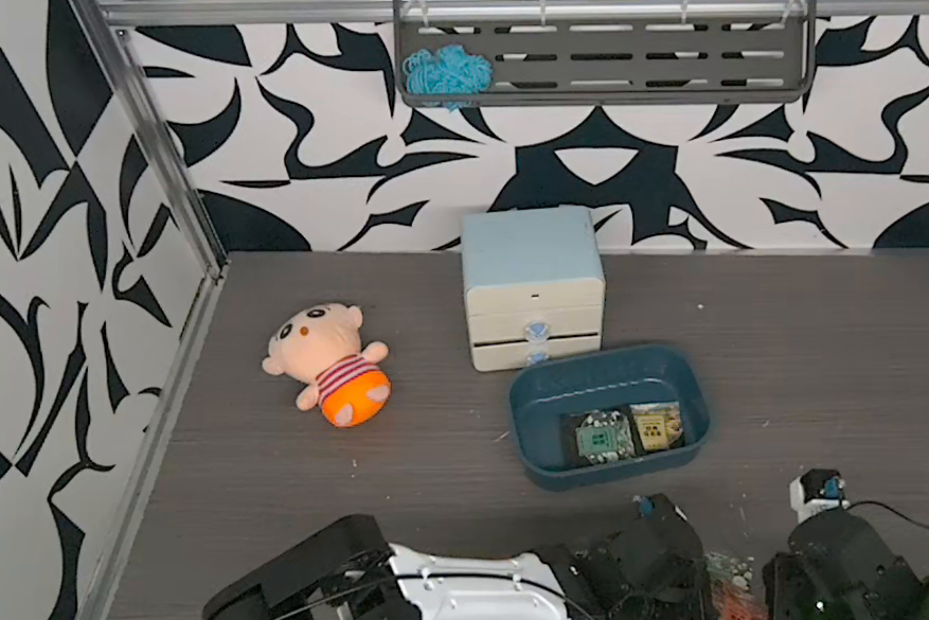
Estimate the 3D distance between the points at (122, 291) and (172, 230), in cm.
16.7
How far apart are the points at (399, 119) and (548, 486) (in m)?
0.532
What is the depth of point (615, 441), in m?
1.006
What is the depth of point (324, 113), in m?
1.073
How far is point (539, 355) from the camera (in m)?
1.058
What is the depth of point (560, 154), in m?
1.138
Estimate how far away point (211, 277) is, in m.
1.256
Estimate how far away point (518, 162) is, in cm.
113.8
